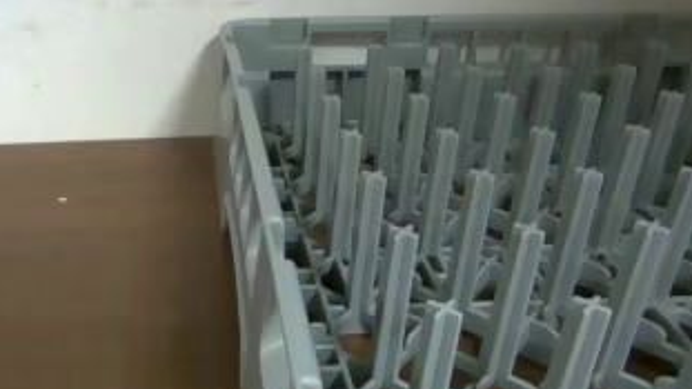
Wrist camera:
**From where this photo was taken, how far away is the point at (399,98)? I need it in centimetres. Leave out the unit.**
59.5

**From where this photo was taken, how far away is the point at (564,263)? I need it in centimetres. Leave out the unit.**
40.3

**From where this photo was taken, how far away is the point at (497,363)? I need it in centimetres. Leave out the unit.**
35.4

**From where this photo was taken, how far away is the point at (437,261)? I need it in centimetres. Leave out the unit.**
44.4

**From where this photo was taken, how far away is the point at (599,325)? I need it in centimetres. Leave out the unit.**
28.1

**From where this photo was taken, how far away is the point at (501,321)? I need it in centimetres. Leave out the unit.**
34.6

